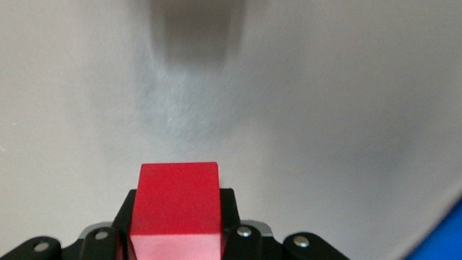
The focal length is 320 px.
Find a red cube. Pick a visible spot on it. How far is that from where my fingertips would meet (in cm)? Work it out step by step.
Where the fingertips would meet: at (181, 205), depth ~ 16.4 cm
Red cube: at (175, 230), depth ~ 12.5 cm
Forward = object depth - fingertip depth = 12.5 - 16.4 = -3.9 cm
Right of the fingertips ~ 0.0 cm
Down from the fingertips ~ -0.4 cm
Total distance = sqrt(forward**2 + right**2 + down**2) = sqrt((-3.9)**2 + 0.0**2 + (-0.4)**2) = 3.9 cm
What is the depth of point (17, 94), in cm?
21.1
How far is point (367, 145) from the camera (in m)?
0.248
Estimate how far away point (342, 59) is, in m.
0.203
